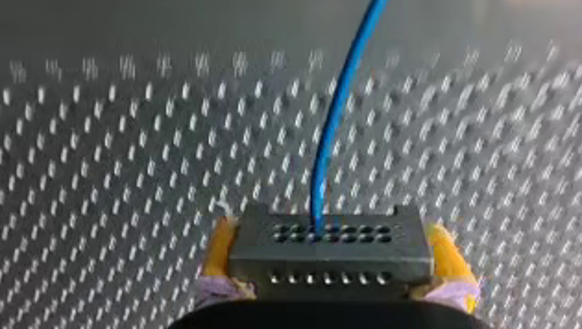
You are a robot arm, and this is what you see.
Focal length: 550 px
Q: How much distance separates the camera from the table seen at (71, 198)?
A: 35.4 centimeters
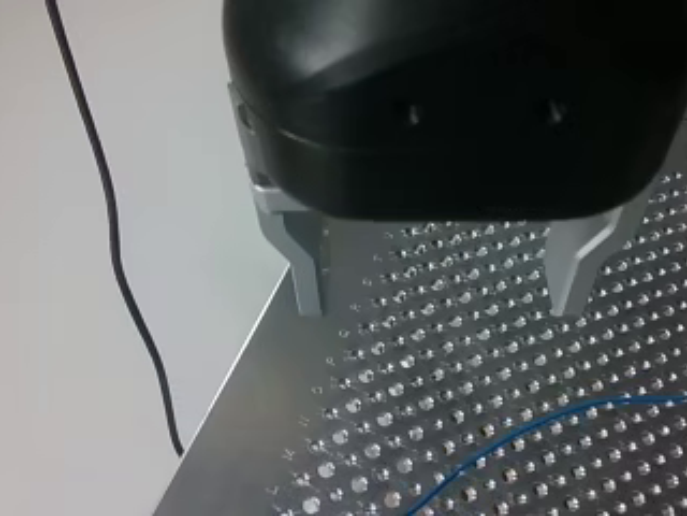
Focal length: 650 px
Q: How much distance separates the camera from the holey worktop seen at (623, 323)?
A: 44.0 centimeters
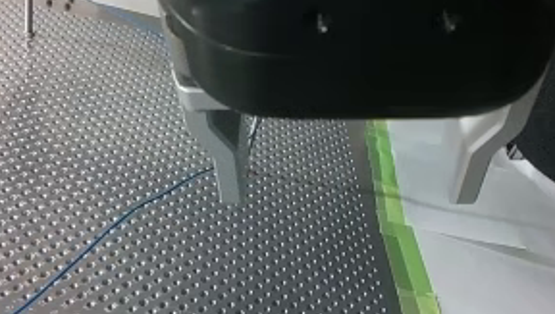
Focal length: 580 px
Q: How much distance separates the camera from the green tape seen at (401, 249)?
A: 76.6 centimeters
